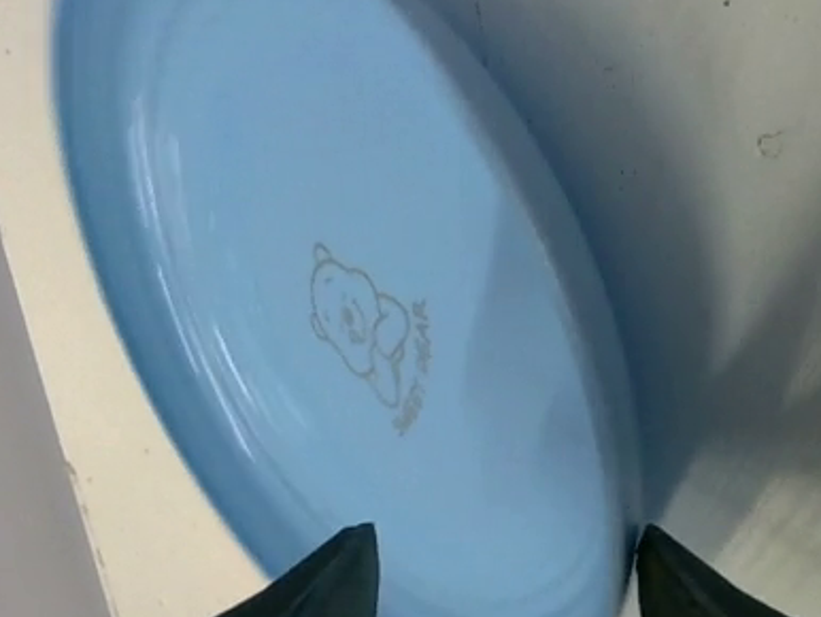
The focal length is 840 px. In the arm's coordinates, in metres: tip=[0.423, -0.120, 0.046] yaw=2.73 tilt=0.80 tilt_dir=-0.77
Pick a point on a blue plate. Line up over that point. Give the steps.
Blue plate: pixel (354, 290)
Where the gripper would land: (610, 446)
Gap right in the image ≈ -0.081 m
Gap up in the image ≈ 0.006 m
Image right, in the arm's axes = (cos(yaw), sin(yaw)) = (cos(2.73), sin(2.73)) = (-0.916, 0.400)
Image up, in the arm's axes = (-sin(yaw), cos(yaw)) = (-0.400, -0.916)
Move = gap right × image right + gap up × image up = -0.081 × (-0.916, 0.400) + 0.006 × (-0.400, -0.916) = (0.072, -0.038) m
Goal = tip + move = (0.423, -0.120) + (0.072, -0.038) = (0.495, -0.158) m
Length of the move = √(0.072² + (-0.038)²) = 0.081 m
Lined up already (within 0.02 m)? 0.081 ≥ 0.02, so no
